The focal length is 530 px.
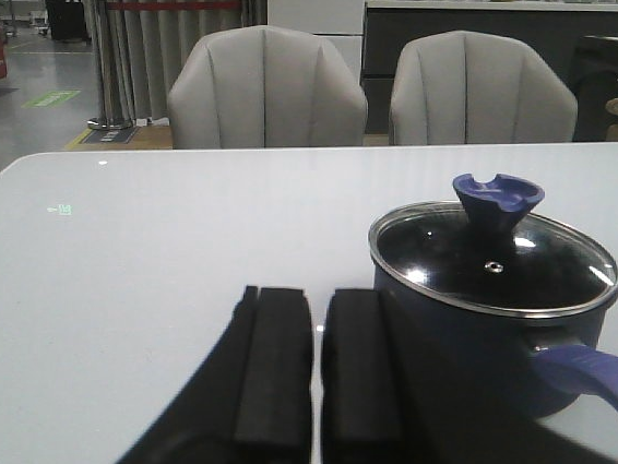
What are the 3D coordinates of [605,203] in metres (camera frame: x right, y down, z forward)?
(0.398, -0.038, 0.716)

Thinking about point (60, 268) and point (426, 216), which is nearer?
point (426, 216)

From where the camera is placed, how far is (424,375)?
8.4 centimetres

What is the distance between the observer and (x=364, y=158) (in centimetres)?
88.0

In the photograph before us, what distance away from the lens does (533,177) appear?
807 mm

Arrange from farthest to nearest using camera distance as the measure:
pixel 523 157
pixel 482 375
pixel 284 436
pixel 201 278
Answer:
pixel 523 157
pixel 201 278
pixel 482 375
pixel 284 436

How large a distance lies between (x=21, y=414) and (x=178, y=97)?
1.016 m

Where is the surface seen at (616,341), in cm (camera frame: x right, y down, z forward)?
(24.7, 8.7, 43.6)

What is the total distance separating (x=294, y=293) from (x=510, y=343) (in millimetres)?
248

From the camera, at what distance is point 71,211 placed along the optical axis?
26.13 inches

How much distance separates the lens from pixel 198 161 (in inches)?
33.57

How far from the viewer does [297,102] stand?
1389 mm

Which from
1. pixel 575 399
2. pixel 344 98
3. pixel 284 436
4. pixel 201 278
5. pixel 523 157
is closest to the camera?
pixel 284 436

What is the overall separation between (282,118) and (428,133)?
15.39 inches

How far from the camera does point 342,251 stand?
0.578 metres

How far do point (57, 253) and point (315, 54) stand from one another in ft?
3.205

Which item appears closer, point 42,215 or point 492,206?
point 492,206

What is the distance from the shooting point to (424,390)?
79 millimetres

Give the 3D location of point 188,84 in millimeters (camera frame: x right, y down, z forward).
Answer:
(-292, -357, 1287)

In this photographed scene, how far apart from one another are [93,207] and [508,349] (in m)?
0.532

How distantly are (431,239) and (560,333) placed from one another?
0.113 meters

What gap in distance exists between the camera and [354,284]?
51.7 centimetres

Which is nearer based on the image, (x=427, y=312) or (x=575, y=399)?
(x=427, y=312)
